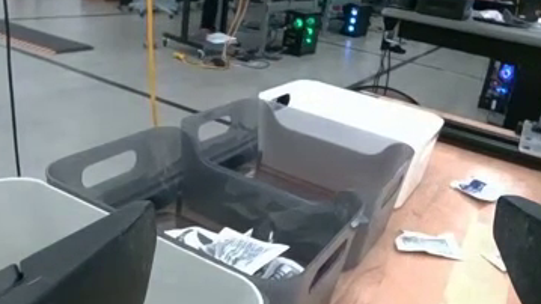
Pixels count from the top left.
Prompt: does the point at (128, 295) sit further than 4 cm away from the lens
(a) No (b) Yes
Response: (b) Yes

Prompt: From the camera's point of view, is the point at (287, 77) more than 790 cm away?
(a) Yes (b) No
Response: (b) No

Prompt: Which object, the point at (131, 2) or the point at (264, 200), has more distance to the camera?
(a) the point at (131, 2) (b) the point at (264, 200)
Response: (a) the point at (131, 2)

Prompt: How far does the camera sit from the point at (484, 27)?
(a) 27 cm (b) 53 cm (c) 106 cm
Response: (c) 106 cm

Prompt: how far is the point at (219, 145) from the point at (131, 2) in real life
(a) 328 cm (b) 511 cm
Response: (b) 511 cm

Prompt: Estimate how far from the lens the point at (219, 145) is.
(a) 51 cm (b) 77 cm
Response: (a) 51 cm

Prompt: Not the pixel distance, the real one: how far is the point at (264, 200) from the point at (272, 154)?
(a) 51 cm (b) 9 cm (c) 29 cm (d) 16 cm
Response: (d) 16 cm

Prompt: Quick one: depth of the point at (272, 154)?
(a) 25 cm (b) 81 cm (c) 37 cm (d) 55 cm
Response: (d) 55 cm

